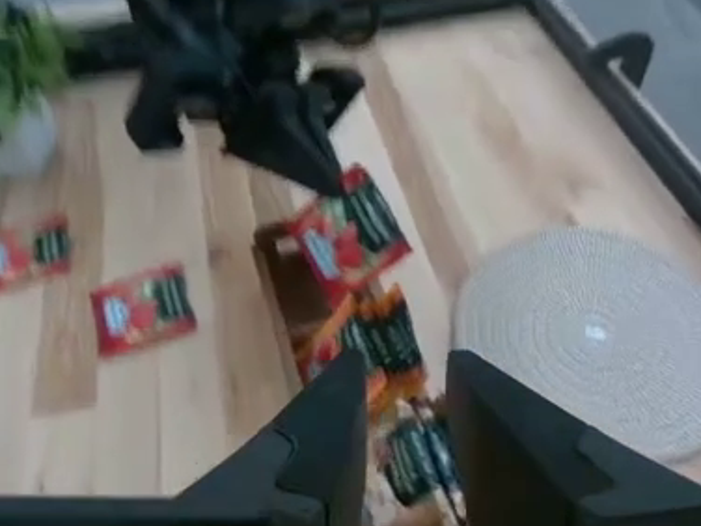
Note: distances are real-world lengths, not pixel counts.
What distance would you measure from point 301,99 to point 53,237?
0.885 ft

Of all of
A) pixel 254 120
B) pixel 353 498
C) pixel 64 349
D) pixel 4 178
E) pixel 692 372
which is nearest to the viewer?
pixel 353 498

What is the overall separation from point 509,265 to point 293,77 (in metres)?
0.22

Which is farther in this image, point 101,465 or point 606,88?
point 606,88

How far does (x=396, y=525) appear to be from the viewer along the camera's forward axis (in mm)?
319

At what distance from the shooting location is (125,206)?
1.781 ft

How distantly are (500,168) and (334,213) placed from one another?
0.23m

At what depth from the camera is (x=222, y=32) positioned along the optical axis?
0.38 meters

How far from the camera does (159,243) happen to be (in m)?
0.51

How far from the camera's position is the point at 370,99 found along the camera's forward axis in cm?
62.4

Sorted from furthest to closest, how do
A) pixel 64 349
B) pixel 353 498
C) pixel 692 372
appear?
pixel 64 349 → pixel 692 372 → pixel 353 498

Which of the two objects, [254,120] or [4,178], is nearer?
[254,120]

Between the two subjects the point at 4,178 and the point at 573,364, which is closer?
the point at 573,364

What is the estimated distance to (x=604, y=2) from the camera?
231.5 centimetres

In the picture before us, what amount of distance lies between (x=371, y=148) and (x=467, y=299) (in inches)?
7.58

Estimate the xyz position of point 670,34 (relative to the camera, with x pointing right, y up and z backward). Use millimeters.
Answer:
(1147, 819, -2168)

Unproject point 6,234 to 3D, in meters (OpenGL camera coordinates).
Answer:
(-0.299, 0.025, -0.524)

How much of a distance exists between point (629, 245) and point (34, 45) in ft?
1.68

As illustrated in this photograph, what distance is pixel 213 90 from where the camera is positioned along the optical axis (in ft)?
1.17

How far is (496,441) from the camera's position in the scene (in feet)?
0.26

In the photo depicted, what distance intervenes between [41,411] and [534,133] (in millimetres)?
480

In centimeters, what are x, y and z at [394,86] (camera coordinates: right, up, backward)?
(4.6, 18.4, -63.6)

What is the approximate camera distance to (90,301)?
479 millimetres
